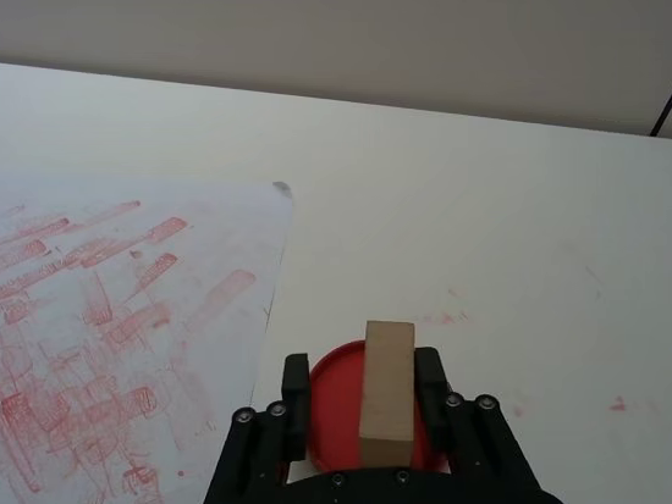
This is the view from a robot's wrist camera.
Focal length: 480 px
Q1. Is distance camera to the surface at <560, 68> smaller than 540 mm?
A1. yes

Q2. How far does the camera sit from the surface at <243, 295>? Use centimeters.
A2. 23.3 cm

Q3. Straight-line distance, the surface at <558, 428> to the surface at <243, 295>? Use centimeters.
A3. 15.4 cm

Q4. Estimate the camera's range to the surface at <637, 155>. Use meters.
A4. 0.304 m

